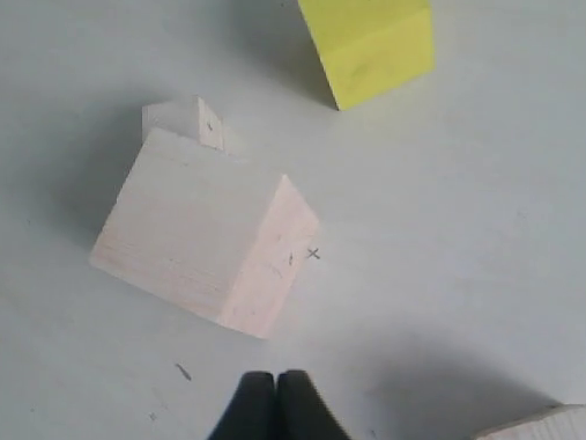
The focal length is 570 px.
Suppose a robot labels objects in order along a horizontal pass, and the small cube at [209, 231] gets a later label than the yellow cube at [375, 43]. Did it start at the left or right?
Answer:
right
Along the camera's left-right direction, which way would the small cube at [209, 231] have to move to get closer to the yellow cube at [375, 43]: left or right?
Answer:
right
